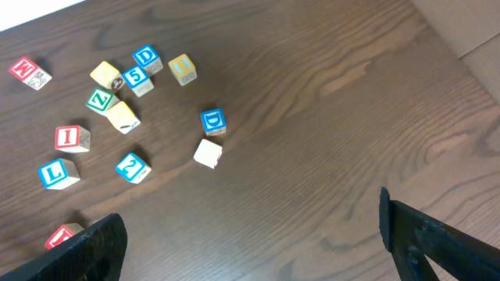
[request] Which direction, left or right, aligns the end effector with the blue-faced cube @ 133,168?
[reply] left
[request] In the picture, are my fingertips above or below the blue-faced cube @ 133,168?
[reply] below
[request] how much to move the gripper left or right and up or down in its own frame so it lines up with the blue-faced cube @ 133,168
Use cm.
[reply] left 15.7 centimetres / down 10.8 centimetres
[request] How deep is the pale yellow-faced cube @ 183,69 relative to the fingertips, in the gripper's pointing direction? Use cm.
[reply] 32.7 centimetres
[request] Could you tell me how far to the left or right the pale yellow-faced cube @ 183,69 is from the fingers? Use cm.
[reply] left 10.2 centimetres
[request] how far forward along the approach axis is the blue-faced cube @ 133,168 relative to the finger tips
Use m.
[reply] 0.223 metres
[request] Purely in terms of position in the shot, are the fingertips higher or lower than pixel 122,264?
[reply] higher
